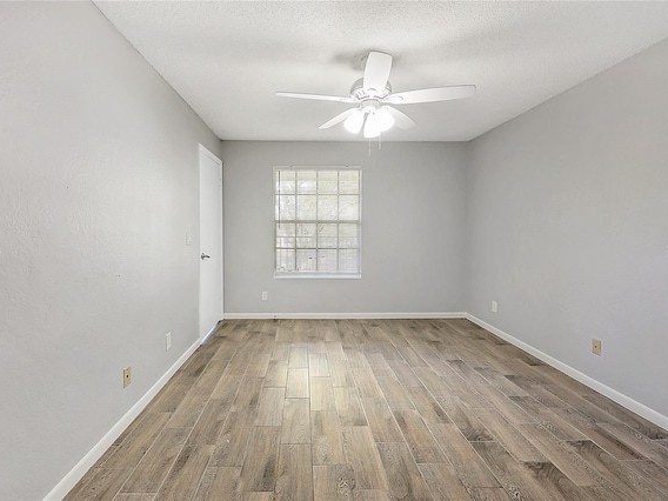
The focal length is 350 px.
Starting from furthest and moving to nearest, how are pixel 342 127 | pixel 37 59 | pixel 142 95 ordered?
pixel 342 127 → pixel 142 95 → pixel 37 59

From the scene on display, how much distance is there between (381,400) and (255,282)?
267 cm

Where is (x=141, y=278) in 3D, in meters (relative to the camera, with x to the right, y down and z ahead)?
(-1.28, 0.19, 2.32)

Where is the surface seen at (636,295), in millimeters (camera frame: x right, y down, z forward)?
(2025, 304, 2328)

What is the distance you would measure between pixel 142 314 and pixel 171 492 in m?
1.15

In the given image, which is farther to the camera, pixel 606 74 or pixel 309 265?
pixel 309 265

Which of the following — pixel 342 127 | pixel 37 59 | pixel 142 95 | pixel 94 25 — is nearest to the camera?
pixel 37 59

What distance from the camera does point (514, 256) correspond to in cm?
373

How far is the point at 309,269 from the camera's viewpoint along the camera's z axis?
15.7ft

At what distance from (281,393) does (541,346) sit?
2.44 meters

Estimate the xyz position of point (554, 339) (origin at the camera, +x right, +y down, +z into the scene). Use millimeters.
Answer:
(1958, 789, 3092)

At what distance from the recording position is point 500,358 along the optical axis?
3.31 m

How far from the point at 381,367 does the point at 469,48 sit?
2.52 meters

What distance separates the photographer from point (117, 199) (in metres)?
2.02

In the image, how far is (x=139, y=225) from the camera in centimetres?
229

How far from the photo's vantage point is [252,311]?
15.3ft

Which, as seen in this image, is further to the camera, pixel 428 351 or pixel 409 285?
pixel 409 285

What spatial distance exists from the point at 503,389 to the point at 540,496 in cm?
113

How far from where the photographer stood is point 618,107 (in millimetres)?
2456

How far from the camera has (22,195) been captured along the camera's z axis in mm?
1339

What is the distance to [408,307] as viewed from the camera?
4.78m

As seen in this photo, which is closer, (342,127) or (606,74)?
(606,74)

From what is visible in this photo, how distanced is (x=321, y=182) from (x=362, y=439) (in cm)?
339
